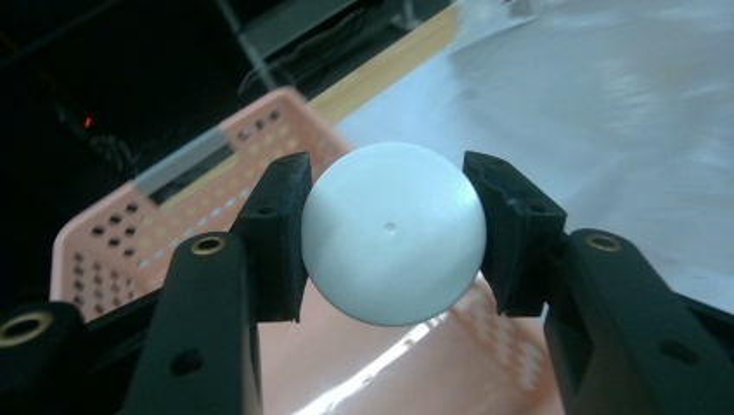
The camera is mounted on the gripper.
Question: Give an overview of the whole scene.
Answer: A black gripper with brass-coloured fittings grips a white object with a round face in the middle of the view. Beneath it is a pink basket with perforated sides, next to a pale, shiny surface with a wooden edge. The upper left background is dark, with a small red light.

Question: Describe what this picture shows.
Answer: A black two-fingered gripper holds a round white cap-like object above a pink plastic basket.

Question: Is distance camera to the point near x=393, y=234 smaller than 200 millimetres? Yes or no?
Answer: Yes

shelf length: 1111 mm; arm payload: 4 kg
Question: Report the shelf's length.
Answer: The shelf's length is 1111 mm.

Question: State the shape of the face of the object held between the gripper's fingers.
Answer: It is round.

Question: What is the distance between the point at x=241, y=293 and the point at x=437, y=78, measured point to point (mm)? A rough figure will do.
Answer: 370

